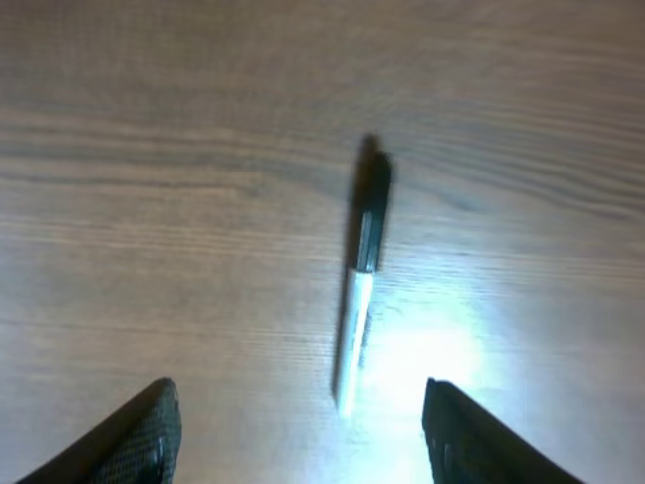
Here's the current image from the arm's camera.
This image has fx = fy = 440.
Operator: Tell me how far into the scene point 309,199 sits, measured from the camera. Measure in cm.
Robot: 18.9 cm
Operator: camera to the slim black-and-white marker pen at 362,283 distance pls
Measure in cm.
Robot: 19.5 cm
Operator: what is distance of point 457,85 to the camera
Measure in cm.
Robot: 17.6 cm
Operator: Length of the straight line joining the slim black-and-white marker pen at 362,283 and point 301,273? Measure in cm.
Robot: 2.8 cm
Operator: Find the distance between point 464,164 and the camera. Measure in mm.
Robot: 189 mm
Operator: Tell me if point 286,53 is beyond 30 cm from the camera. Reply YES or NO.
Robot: NO
